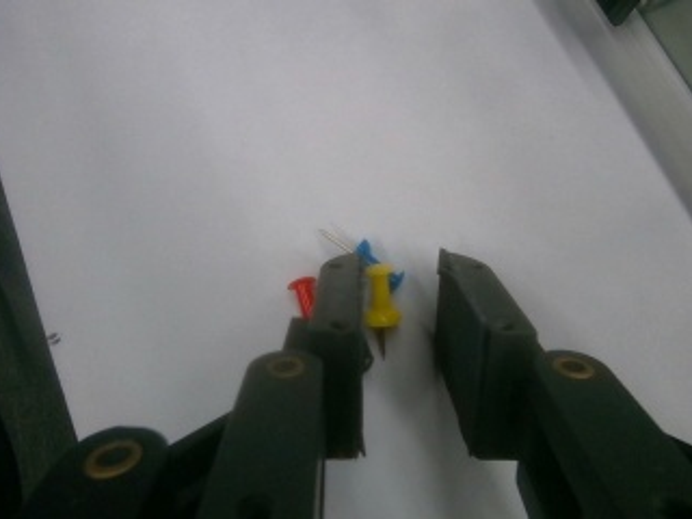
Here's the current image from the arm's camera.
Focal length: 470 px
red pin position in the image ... column 301, row 295
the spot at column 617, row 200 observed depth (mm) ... 112
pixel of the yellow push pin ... column 381, row 301
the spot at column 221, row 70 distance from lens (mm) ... 129
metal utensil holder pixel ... can't see any metal utensil holder
